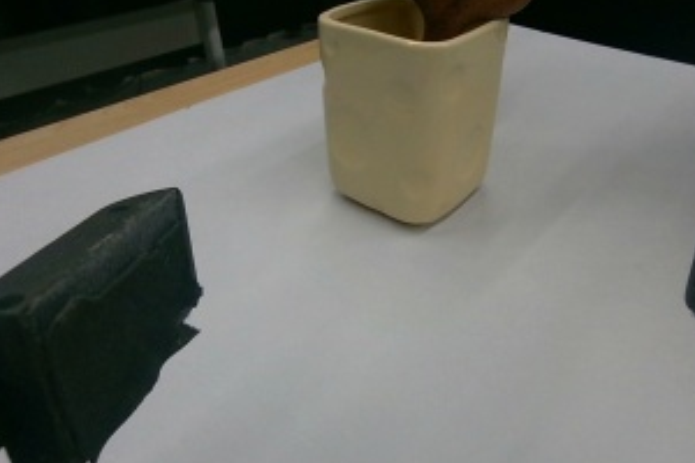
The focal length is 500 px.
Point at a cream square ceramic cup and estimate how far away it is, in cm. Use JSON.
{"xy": [411, 89], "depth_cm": 23.8}
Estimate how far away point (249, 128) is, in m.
0.393
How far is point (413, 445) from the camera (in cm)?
18.9
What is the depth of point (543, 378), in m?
0.215
